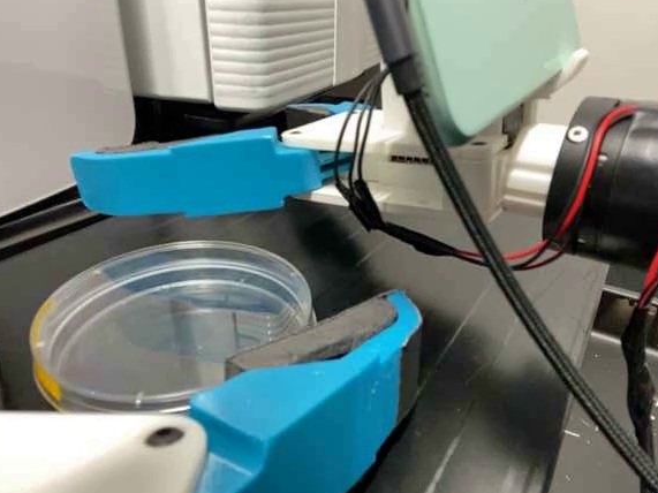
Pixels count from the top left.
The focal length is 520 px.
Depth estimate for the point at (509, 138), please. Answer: The depth is 19.9 cm.
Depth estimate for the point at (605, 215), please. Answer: The depth is 16.8 cm.
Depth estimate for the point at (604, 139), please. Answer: The depth is 16.8 cm.
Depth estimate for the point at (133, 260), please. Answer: The depth is 22.0 cm.
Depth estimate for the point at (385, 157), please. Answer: The depth is 21.4 cm.
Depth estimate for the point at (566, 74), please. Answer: The depth is 20.4 cm.
